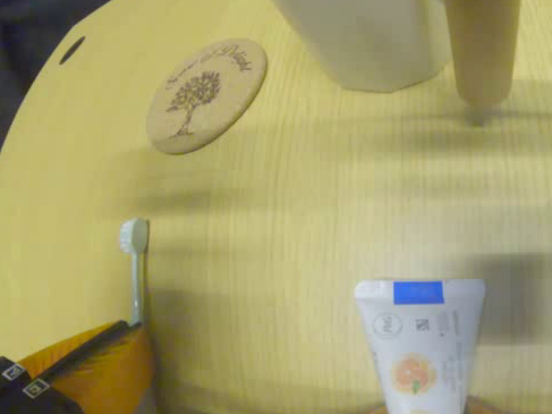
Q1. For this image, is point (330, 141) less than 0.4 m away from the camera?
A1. yes

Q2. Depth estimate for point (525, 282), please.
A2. 0.119 m

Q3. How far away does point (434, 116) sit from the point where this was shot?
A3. 0.160 m

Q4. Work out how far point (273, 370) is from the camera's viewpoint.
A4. 0.162 m

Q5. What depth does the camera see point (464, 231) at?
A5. 0.137 m

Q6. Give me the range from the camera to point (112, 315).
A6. 0.224 m

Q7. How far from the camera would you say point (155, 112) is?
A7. 0.252 m

